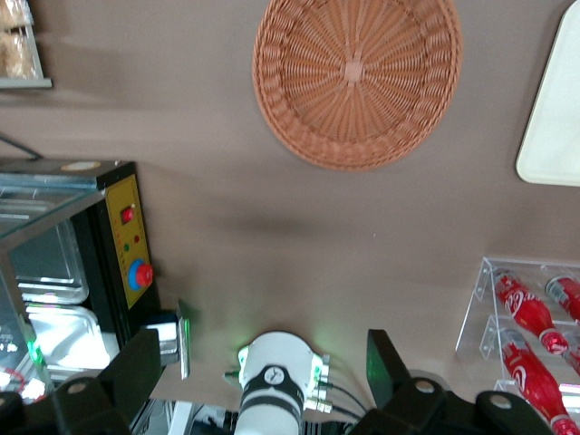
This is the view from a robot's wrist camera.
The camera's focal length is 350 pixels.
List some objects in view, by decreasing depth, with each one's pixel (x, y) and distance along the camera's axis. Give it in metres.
1. clear plastic container: [478, 344]; 0.719 m
2. clear plastic container: [71, 340]; 0.706 m
3. clear plastic container: [48, 267]; 0.627 m
4. white cutting board: [549, 153]; 0.561 m
5. red soda bottle: [525, 307]; 0.549 m
6. round wicker basket: [343, 84]; 0.549 m
7. red soda bottle: [534, 381]; 0.521 m

